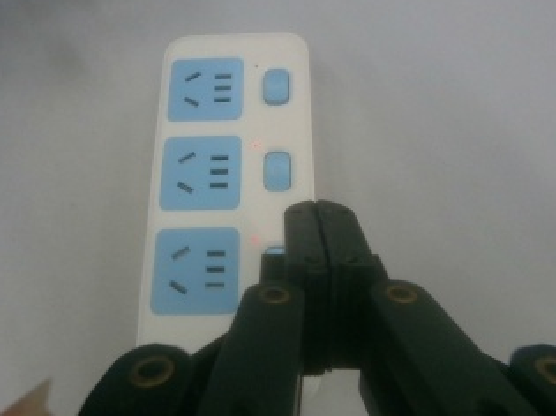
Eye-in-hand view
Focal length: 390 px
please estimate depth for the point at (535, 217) 18.5 cm.
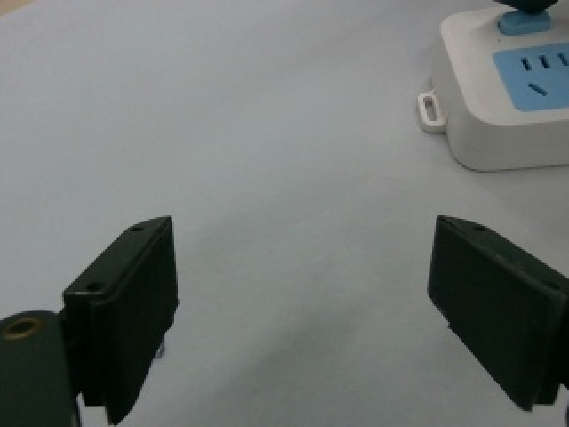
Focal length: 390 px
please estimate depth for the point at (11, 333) 6.1 cm.
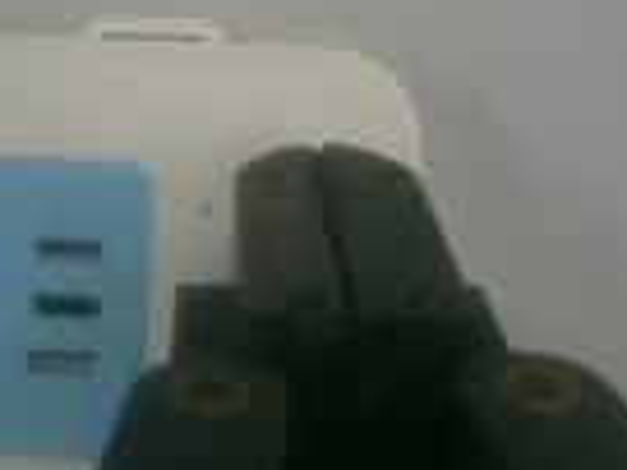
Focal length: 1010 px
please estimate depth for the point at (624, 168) 15.1 cm.
